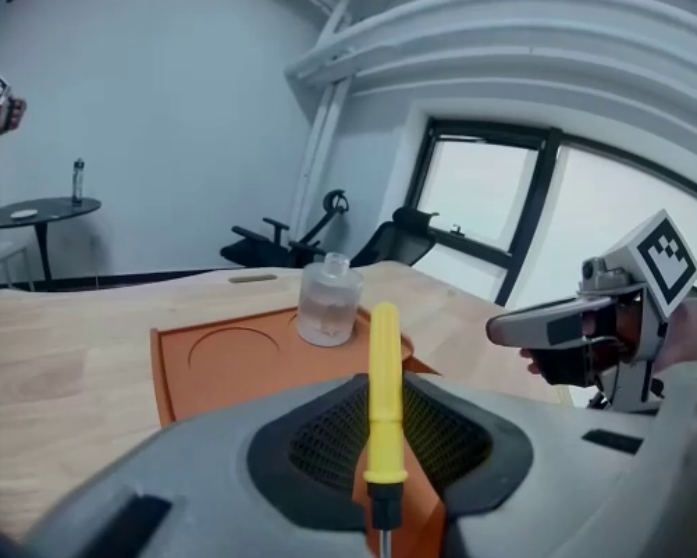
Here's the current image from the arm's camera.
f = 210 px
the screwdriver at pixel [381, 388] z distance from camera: 0.102 metres
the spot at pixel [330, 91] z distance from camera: 1.415 metres
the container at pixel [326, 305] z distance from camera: 0.201 metres
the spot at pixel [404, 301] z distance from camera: 0.561 metres
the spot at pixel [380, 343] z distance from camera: 0.113 metres
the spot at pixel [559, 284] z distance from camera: 0.867 metres
